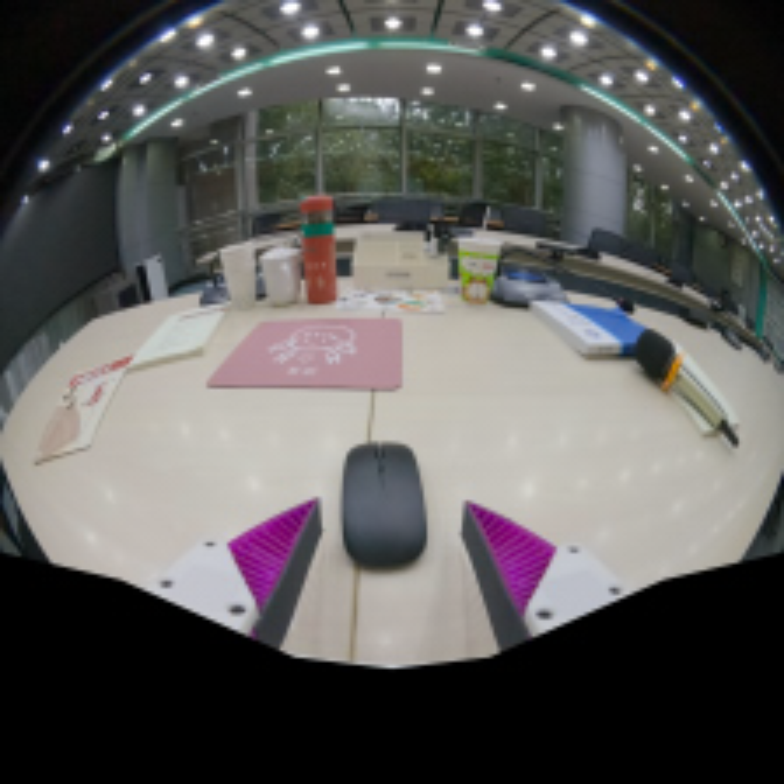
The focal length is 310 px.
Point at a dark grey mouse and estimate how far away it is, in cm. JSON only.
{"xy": [386, 523], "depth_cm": 18.5}
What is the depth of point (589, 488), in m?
0.223
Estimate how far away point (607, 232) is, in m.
2.559
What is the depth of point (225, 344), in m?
0.456
